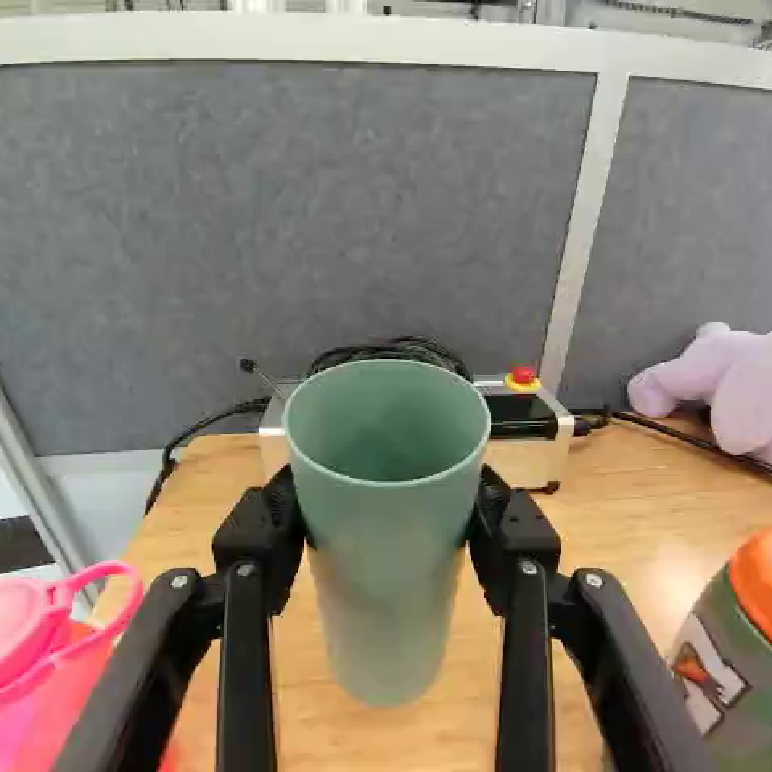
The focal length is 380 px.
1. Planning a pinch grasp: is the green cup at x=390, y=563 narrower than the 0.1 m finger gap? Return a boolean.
true
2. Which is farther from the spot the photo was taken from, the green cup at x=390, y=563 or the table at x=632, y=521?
the table
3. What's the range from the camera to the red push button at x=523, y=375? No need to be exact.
48 cm
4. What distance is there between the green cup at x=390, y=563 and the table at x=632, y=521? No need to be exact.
40 cm
